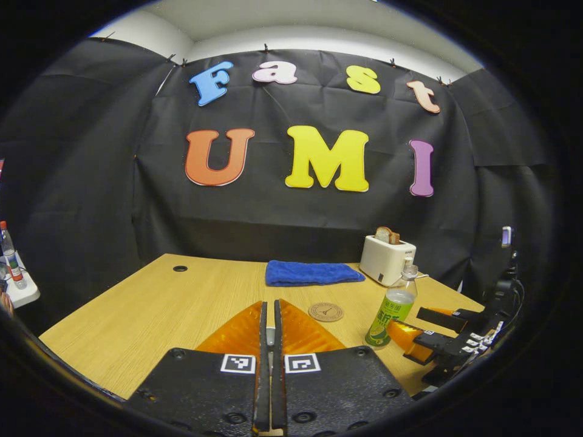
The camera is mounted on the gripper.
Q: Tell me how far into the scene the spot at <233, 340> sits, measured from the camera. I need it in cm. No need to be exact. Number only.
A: 8
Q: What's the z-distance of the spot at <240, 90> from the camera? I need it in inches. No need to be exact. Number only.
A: 29
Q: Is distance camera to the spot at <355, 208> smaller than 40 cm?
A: nope
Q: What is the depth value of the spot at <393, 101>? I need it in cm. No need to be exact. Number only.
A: 70
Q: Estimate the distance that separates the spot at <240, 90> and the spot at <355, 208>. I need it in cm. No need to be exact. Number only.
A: 82
